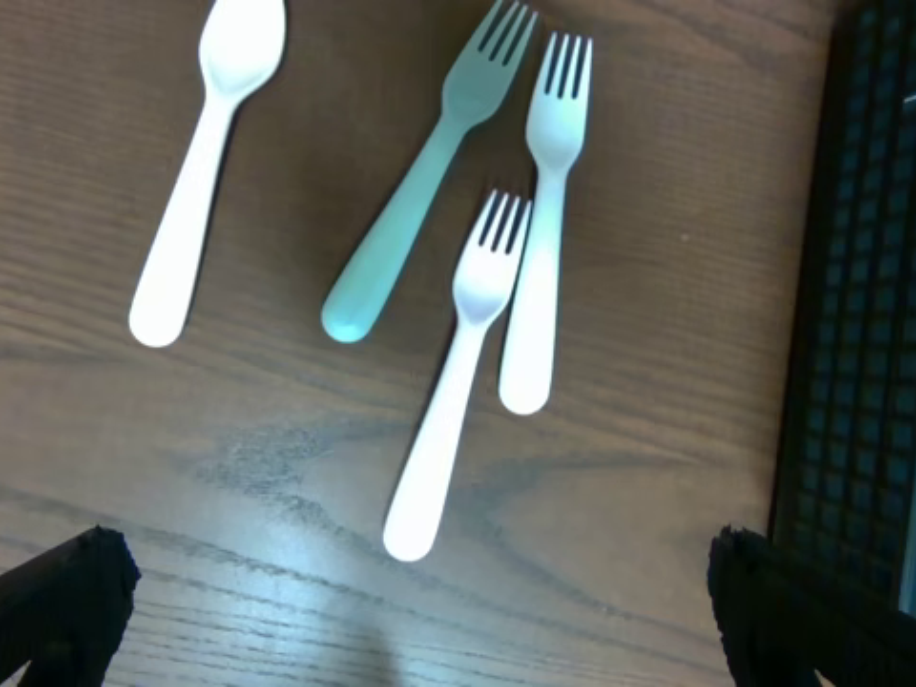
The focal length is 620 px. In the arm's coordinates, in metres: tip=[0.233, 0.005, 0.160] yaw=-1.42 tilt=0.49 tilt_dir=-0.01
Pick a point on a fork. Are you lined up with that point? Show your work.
Fork: at (483, 279)
Spot straight below the gripper: (377, 432)
Gap right in the picture: about 0.044 m
Gap up in the picture: about 0.066 m
Picture right, in the arm's axes = (cos(yaw), sin(yaw)) = (cos(-1.42), sin(-1.42)) = (0.150, -0.989)
Picture up, in the arm's axes = (-sin(yaw), cos(yaw)) = (0.989, 0.150)
Move = gap right * picture right + gap up * picture up = 0.044 * (0.150, -0.989) + 0.066 * (0.989, 0.150) = (0.072, -0.034) m
Target = tip + move = (0.233, 0.005) + (0.072, -0.034) = (0.305, -0.029) m
Distance to move = sqrt(0.072^2 + (-0.034)^2) = 0.080 m
Lined up (within 0.02 m)? 0.080 >= 0.02, so no
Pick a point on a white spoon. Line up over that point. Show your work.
White spoon: at (243, 41)
Spot straight below the gripper: (377, 432)
Gap right in the picture: about -0.058 m
Gap up in the picture: about 0.164 m
Picture right, in the arm's axes = (cos(yaw), sin(yaw)) = (cos(-1.42), sin(-1.42)) = (0.150, -0.989)
Picture up, in the arm's axes = (-sin(yaw), cos(yaw)) = (0.989, 0.150)
Move = gap right * picture right + gap up * picture up = -0.058 * (0.150, -0.989) + 0.164 * (0.989, 0.150) = (0.153, 0.082) m
Target = tip + move = (0.233, 0.005) + (0.153, 0.082) = (0.386, 0.087) m
Distance to move = sqrt(0.153^2 + 0.082^2) = 0.174 m
Lined up to begin with (within 0.02 m)? 0.174 >= 0.02, so no
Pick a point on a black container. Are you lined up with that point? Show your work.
Black container: at (895, 514)
Spot straight below the gripper: (377, 432)
Gap right in the picture: about 0.173 m
Gap up in the picture: about -0.019 m
Picture right, in the arm's axes = (cos(yaw), sin(yaw)) = (cos(-1.42), sin(-1.42)) = (0.150, -0.989)
Picture up, in the arm's axes = (-sin(yaw), cos(yaw)) = (0.989, 0.150)
Move = gap right * picture right + gap up * picture up = 0.173 * (0.150, -0.989) + (-0.019) * (0.989, 0.150) = (0.007, -0.174) m
Target = tip + move = (0.233, 0.005) + (0.007, -0.174) = (0.240, -0.169) m
Distance to move = sqrt(0.007^2 + (-0.174)^2) = 0.174 m
Lined up (within 0.02 m)? 0.174 >= 0.02, so no
